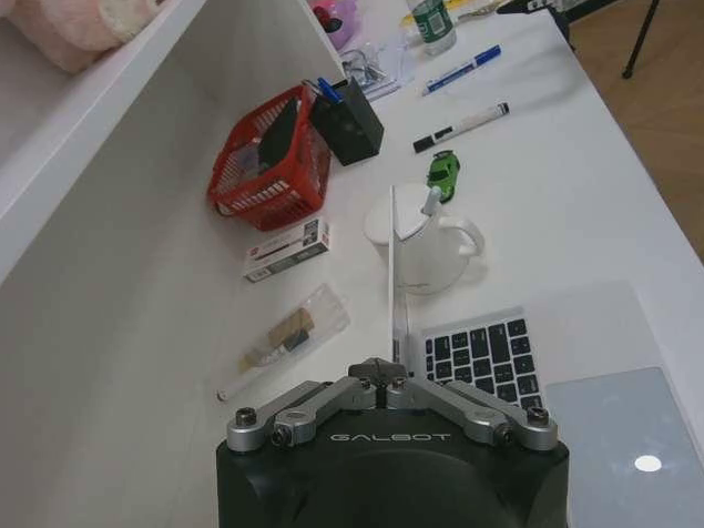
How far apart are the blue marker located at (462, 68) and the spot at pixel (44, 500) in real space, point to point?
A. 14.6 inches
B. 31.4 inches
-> B.
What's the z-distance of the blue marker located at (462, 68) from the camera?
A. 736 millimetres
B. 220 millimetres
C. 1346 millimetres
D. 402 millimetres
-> A.
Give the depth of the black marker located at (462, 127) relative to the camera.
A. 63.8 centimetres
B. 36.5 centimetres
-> A.
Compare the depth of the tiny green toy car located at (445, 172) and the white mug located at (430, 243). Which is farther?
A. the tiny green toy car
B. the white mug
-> A.
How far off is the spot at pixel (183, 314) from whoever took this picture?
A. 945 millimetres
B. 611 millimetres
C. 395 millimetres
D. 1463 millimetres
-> B.
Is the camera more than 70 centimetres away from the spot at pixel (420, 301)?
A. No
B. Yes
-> A.
